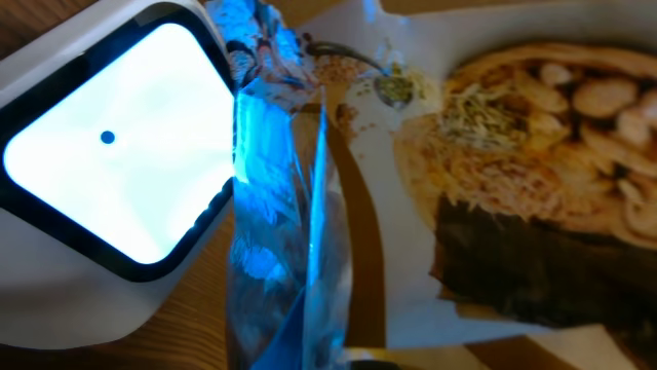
### How long would a straight line from pixel (23,313) to pixel (177,188) be in millimetres? Return JSON.
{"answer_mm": 61}

### Is pixel (177,188) more in the foreground than pixel (71,268)? Return JSON.
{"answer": false}

### What's the camera depth reading for pixel (23,313) in millimetres? Return JSON.
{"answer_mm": 107}

### Pixel (71,268) to pixel (186,201), how far in millimetres? Return JSON.
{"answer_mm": 41}

### Can you tell how far pixel (37,60) is from the camera in millimetres? Return JSON.
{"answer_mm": 89}

### Quick one: depth of pixel (51,212) in millimetres? Return JSON.
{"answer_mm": 95}

### distance from camera to pixel (165,122) in millimetres? Return JSON.
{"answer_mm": 118}

### Between pixel (37,60) and pixel (51,212), how far is it in millimetres? Return JSON.
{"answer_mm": 42}

